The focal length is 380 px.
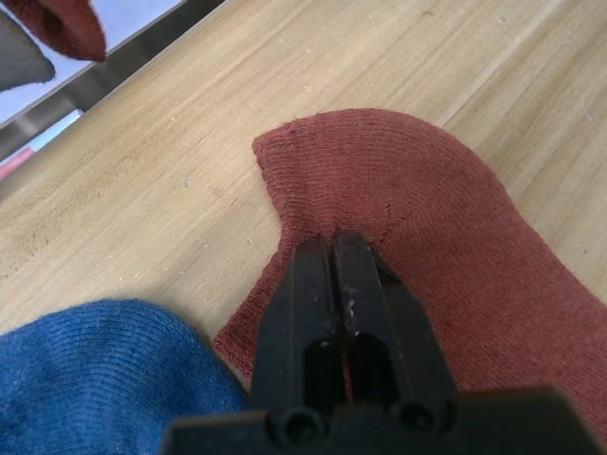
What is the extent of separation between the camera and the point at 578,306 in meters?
0.098

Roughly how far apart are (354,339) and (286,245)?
0.162ft

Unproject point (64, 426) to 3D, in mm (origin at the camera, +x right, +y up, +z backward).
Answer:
(-66, -54, -100)

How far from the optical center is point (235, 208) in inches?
5.02

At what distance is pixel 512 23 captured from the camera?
0.152 m

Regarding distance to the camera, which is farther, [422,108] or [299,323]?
[422,108]

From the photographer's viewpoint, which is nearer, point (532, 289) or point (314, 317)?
point (314, 317)

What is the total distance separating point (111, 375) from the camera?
0.103m

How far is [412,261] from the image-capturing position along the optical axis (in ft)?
0.347

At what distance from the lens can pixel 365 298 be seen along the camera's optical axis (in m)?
0.072

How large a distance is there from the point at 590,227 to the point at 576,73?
64 mm

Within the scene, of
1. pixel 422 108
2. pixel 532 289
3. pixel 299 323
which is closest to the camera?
pixel 299 323

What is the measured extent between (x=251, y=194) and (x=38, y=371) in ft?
0.267

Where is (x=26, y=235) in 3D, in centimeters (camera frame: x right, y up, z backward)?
(-9.8, -0.3, -12.8)

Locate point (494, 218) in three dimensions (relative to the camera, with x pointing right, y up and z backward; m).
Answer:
(0.054, 0.002, -0.107)

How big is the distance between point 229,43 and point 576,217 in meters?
0.146

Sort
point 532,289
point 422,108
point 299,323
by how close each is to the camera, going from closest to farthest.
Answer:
point 299,323
point 532,289
point 422,108

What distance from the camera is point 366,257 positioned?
0.300 ft

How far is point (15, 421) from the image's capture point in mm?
101

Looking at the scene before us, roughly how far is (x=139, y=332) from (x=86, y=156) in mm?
71

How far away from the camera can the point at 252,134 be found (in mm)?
138

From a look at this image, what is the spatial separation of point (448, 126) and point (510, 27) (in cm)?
5.6
